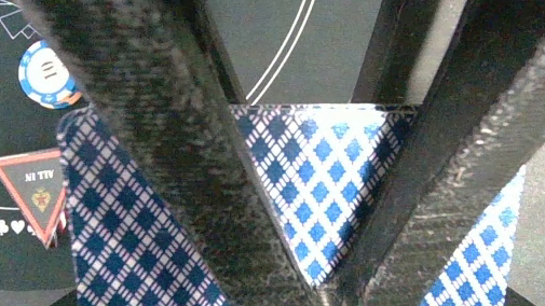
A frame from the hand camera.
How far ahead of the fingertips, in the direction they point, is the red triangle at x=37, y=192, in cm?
Still 13.8 cm.
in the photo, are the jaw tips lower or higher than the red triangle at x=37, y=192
In the photo, the jaw tips appear lower than the red triangle at x=37, y=192.
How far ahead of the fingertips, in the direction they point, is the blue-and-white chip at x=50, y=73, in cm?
Still 17.1 cm.
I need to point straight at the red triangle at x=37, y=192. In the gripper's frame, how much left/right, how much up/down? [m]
Shift 0.156 m to the left and 0.072 m down.
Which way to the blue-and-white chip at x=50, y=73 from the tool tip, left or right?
Left.
